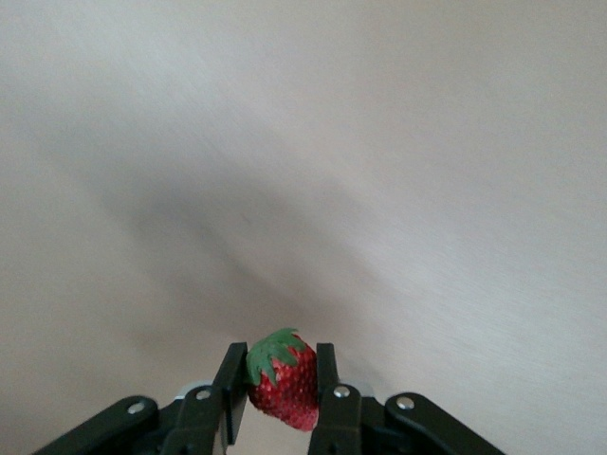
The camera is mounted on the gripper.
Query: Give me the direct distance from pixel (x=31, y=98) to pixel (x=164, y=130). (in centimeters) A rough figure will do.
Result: 8 cm
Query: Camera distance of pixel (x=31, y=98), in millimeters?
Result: 205 mm
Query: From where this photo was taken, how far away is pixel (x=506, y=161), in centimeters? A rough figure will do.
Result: 18 cm
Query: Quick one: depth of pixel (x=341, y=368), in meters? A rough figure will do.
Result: 0.19 m
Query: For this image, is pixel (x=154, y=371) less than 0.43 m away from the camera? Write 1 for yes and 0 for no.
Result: 1
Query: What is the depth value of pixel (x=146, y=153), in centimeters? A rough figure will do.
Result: 20 cm
